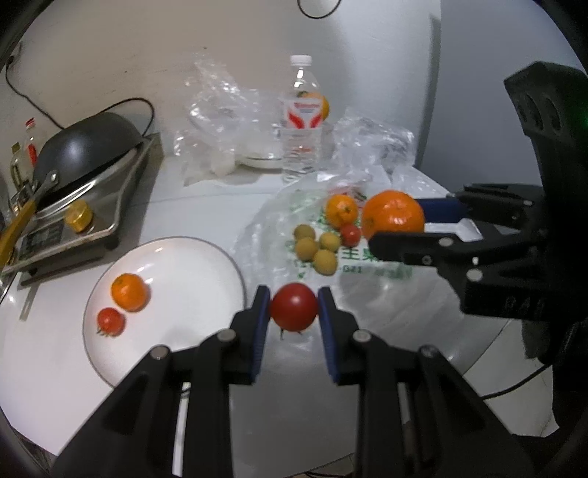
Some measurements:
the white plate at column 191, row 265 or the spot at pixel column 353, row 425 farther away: The white plate at column 191, row 265.
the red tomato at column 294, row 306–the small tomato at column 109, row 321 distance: 183mm.
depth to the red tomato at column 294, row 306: 107mm.
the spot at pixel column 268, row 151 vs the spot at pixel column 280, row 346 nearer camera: The spot at pixel column 280, row 346.
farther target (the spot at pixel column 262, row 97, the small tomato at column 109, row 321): The spot at pixel column 262, row 97.
